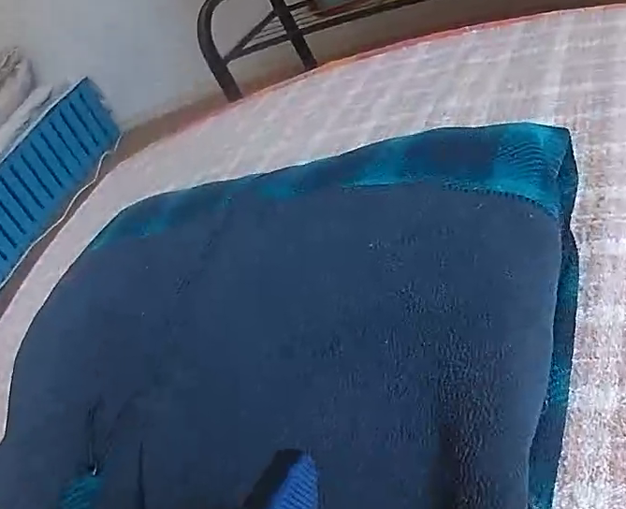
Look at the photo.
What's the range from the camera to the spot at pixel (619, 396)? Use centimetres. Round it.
About 18 centimetres from the camera.

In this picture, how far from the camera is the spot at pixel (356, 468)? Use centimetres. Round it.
Approximately 15 centimetres.

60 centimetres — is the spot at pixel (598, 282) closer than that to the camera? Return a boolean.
True

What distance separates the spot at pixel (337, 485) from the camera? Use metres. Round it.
The camera is 0.15 metres from the spot at pixel (337, 485).

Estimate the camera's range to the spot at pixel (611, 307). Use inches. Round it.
Estimated at 8 inches.

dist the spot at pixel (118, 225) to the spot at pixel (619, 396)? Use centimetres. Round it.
My estimate is 31 centimetres.

